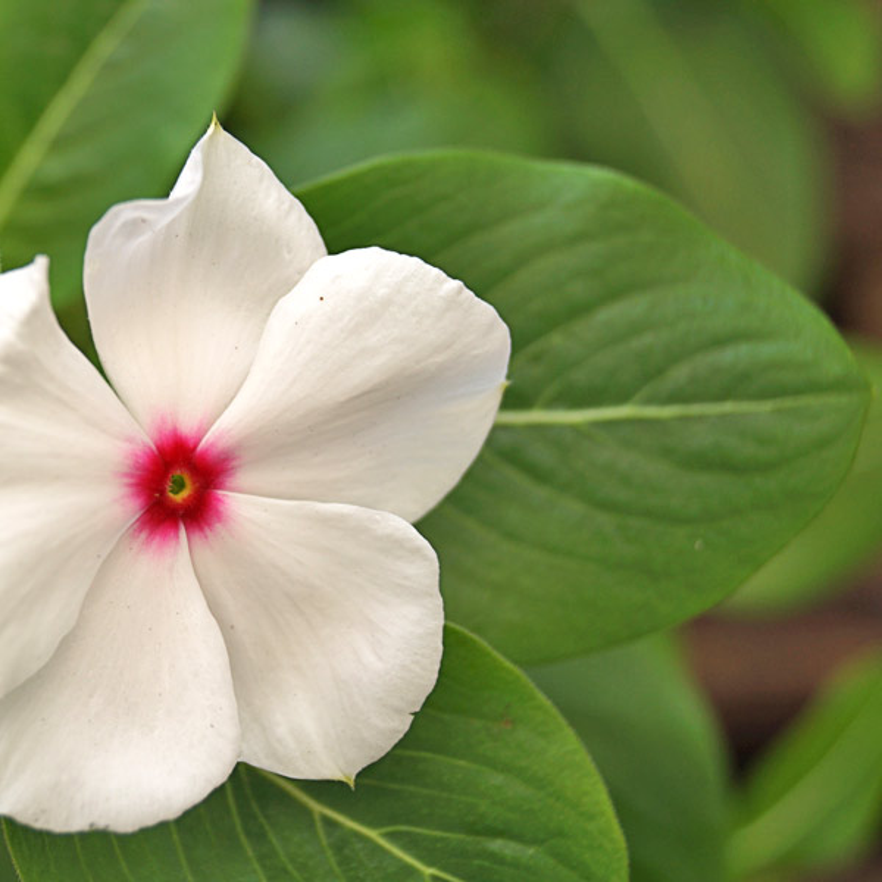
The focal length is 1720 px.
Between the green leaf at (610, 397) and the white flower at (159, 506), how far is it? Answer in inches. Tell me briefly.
The white flower at (159, 506) and the green leaf at (610, 397) are 1.8 inches apart.
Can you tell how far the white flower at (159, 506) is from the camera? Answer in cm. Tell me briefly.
The white flower at (159, 506) sits 10.5 centimetres from the camera.
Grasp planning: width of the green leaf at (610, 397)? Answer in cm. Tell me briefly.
From the image, the width of the green leaf at (610, 397) is estimated at 3.4 centimetres.
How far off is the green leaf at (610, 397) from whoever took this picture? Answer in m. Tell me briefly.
The estimated depth of the green leaf at (610, 397) from the camera is 0.135 metres.
